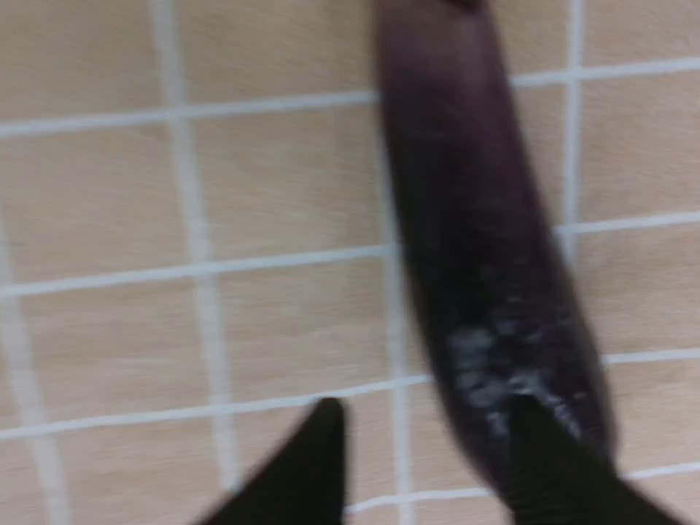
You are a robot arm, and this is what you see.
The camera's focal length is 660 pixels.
Check if the spot at pixel (x=504, y=348) is closer to camera than the spot at pixel (x=203, y=106). Reply YES or NO. YES.
Along the viewing direction, how far away is the spot at pixel (x=308, y=192) in cm? Use a full sentence. Relative to the camera, the spot at pixel (x=308, y=192) sits at a depth of 18.0 centimetres.
If you measured straight from the spot at pixel (x=333, y=22) to the spot at pixel (x=388, y=279) with a ruler, what would you get in cm? Use a full sentence. The spot at pixel (x=333, y=22) and the spot at pixel (x=388, y=279) sit about 6.9 centimetres from each other.
distance from camera to the spot at pixel (x=593, y=148) in cm? Use a full sentence. The picture puts the spot at pixel (x=593, y=148) at a depth of 17.6 centimetres.
Please tell me the depth of the spot at pixel (x=388, y=279) as seen from the camera. (in cm) Use a full sentence. The estimated depth of the spot at pixel (x=388, y=279) from the camera is 18.6 centimetres.
